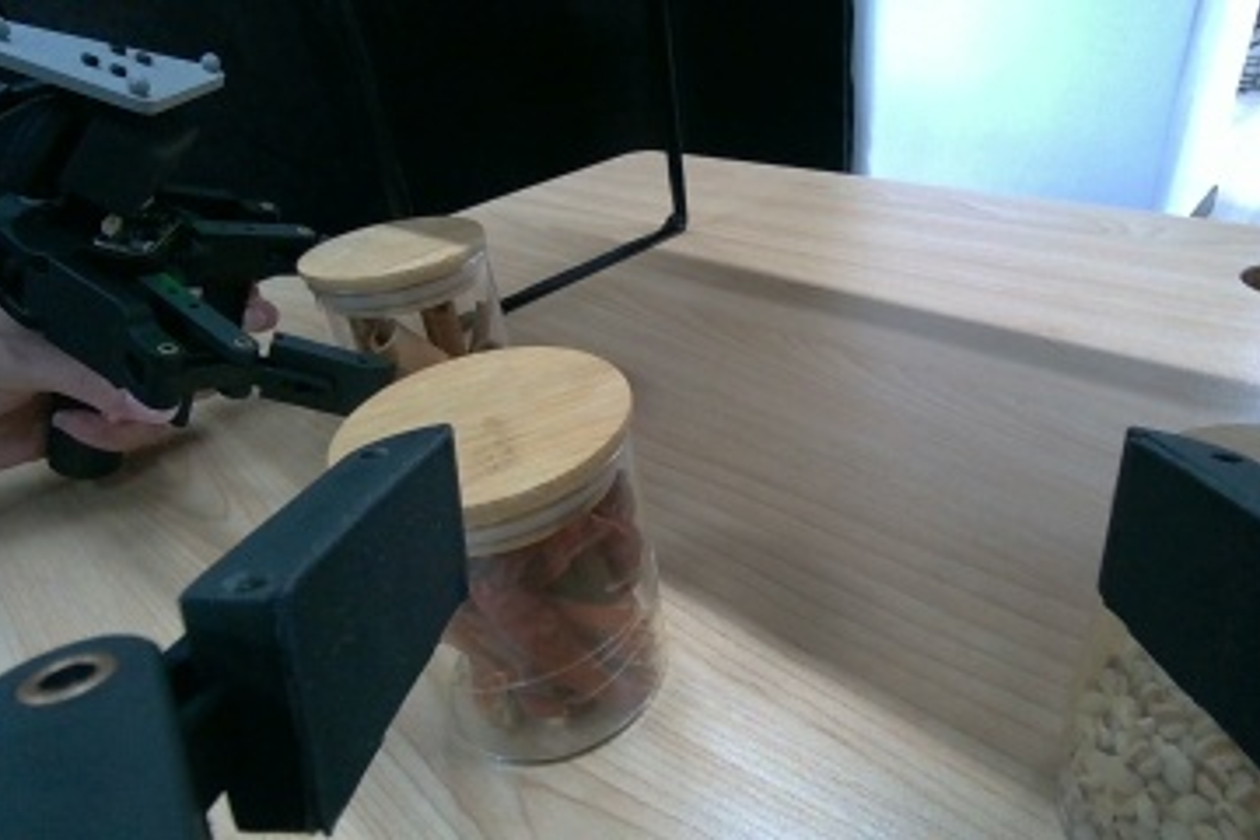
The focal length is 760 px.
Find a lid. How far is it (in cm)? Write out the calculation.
Location: (393, 253)
Endpoints: (304, 278), (481, 234)
Apparent span = sqrt((481 - 304)**2 + (278 - 234)**2) = 182 px
Physical span ~ 6.1 cm
Distance from the camera = focal length * physical span / apparent span = 760 * 6.1 / 182 = 25.5 cm
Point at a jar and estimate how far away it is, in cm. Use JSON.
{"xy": [554, 628], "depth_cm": 17.2}
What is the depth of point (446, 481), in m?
0.092
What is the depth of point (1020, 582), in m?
0.230
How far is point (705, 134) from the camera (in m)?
1.796
